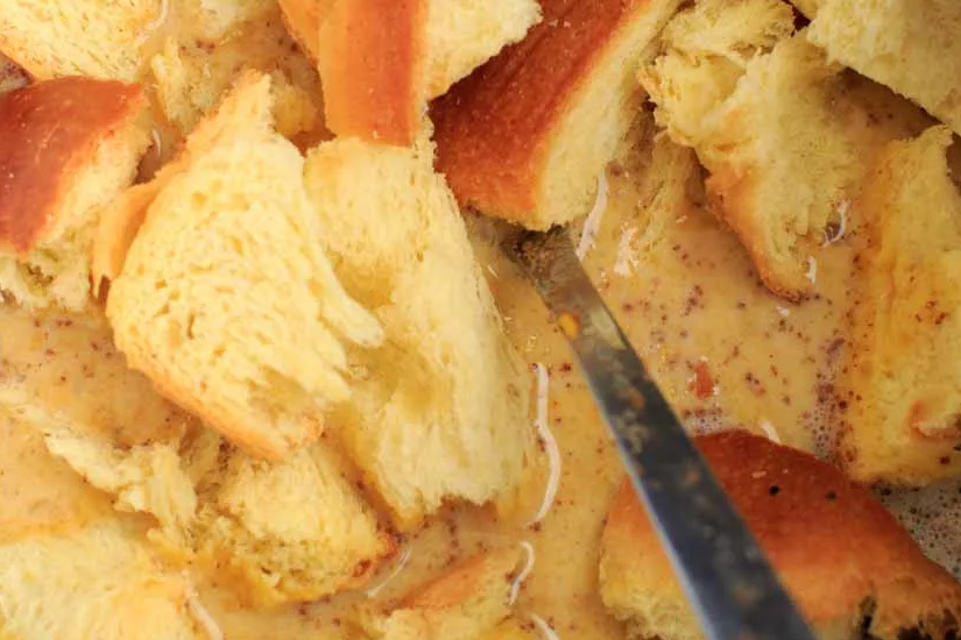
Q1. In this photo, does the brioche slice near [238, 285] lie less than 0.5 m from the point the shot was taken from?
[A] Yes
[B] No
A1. A

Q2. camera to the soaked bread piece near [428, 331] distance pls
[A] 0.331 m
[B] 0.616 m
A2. A

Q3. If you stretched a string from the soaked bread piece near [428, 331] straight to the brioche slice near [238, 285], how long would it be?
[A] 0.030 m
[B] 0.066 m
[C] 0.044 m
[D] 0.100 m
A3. A

